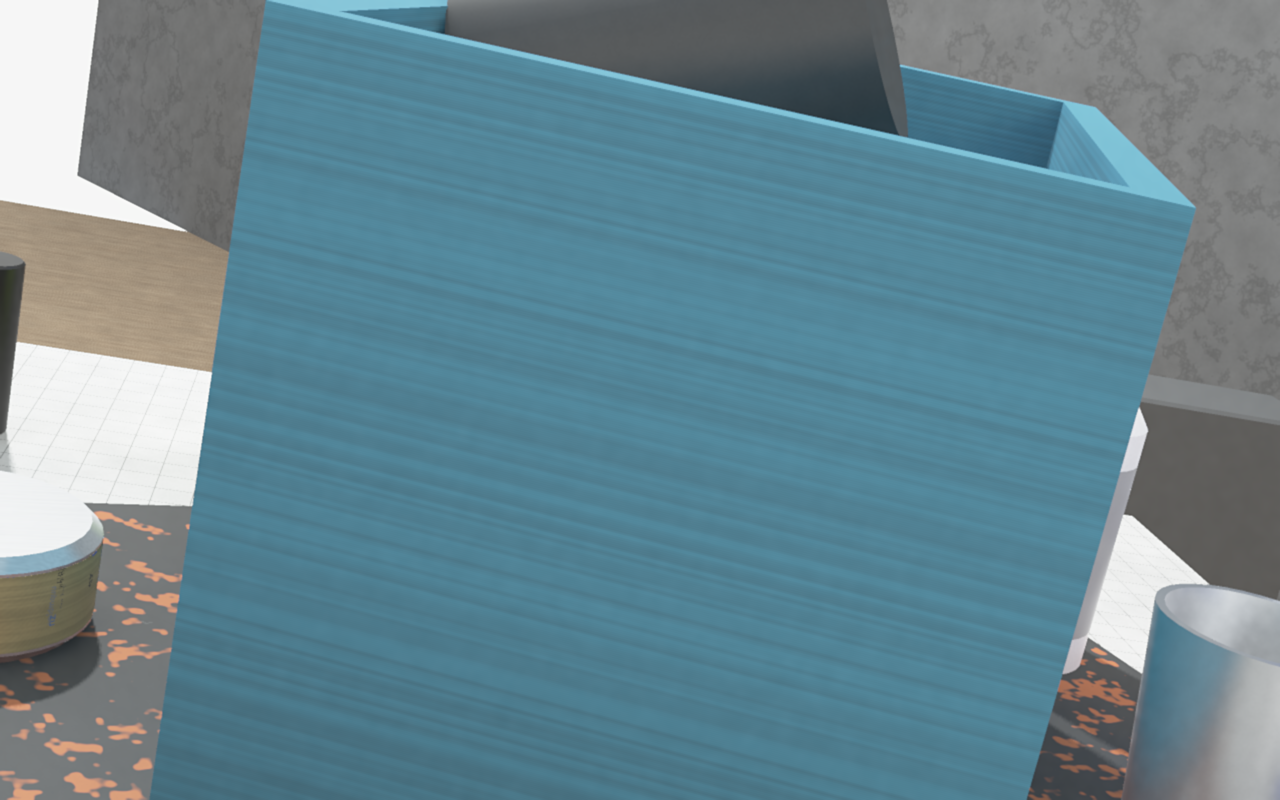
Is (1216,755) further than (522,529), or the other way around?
(1216,755)

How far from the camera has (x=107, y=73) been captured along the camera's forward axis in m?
5.211

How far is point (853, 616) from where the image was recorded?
0.395 meters

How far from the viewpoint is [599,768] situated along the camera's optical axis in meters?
0.414

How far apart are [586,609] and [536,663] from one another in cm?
1.8

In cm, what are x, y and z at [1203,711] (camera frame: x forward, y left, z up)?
(52.9, -16.6, -9.2)

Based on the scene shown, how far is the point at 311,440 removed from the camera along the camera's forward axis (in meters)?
0.408

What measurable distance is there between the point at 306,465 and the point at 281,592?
3.2 cm

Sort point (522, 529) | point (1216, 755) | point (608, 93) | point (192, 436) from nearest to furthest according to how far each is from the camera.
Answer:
point (608, 93) < point (522, 529) < point (1216, 755) < point (192, 436)

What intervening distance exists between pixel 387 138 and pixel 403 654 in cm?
11.9

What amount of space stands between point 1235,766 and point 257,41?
14.534 ft

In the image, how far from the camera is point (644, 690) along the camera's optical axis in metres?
0.407

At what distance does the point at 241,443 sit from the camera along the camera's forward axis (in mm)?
411

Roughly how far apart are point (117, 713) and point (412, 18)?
225mm

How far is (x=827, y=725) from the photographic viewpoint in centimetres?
40.2

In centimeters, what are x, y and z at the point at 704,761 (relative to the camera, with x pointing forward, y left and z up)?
(40.9, -1.5, -8.2)

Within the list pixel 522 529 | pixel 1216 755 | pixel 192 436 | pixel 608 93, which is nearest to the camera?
pixel 608 93

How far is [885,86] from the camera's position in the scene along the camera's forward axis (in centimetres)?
46.5

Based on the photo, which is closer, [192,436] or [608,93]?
[608,93]

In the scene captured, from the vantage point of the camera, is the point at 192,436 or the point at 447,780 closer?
the point at 447,780

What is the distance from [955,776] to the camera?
399 millimetres

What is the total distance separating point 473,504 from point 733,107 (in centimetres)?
10.6

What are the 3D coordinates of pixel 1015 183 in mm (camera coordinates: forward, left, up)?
(368, -77, 44)
